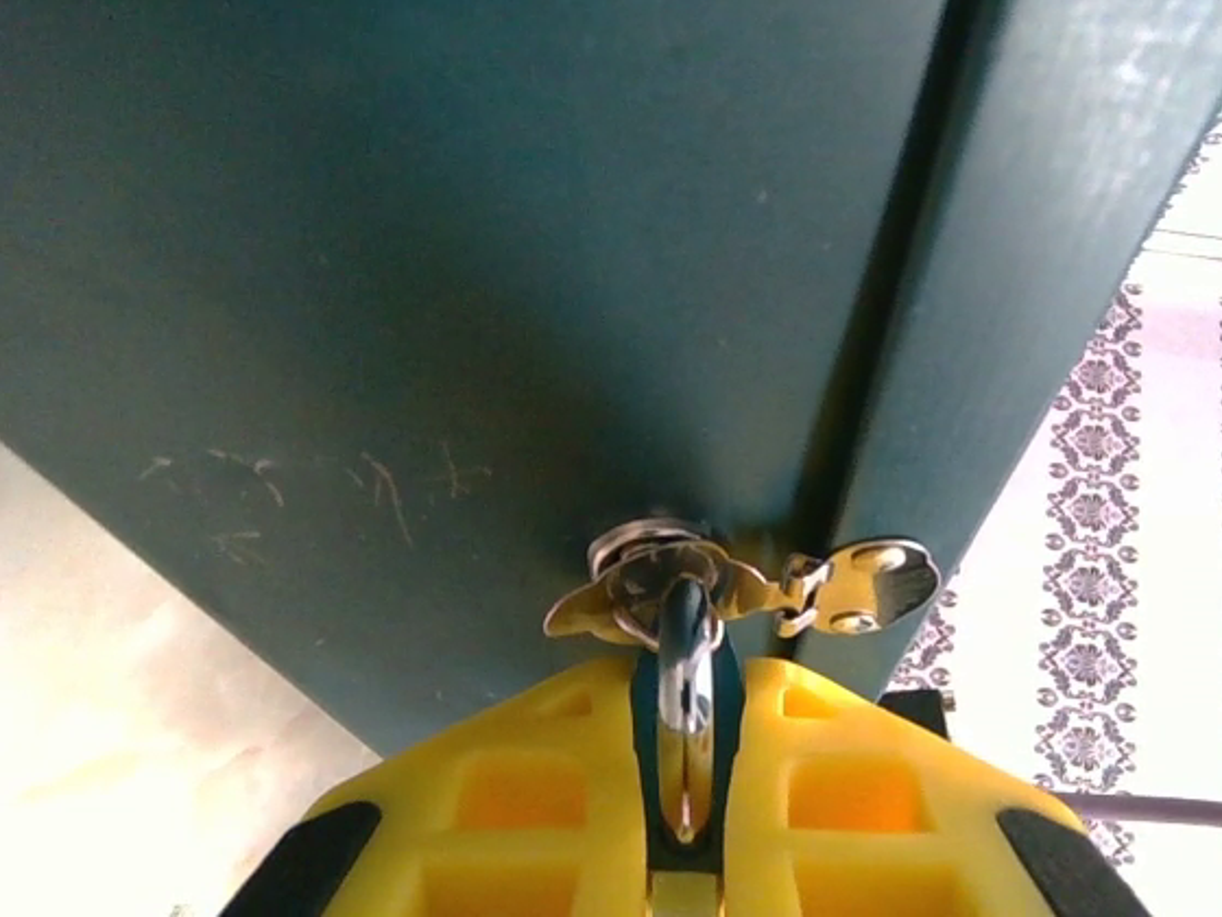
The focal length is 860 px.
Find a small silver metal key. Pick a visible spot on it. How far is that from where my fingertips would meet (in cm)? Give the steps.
Where the fingertips would meet: at (686, 713), depth ≈ 9.4 cm
Small silver metal key: at (688, 688), depth ≈ 7.1 cm
Ahead = object depth - fingertip depth = 7.1 - 9.4 = -2.3 cm
Right of the fingertips ≈ 0.0 cm
Down from the fingertips ≈ -1.0 cm
Total distance = √(ahead² + right² + down²) = √((-2.3)² + 0.0² + (-1.0)²) = 2.5 cm
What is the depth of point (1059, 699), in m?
0.633
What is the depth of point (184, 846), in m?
0.151
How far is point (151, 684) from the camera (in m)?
0.136
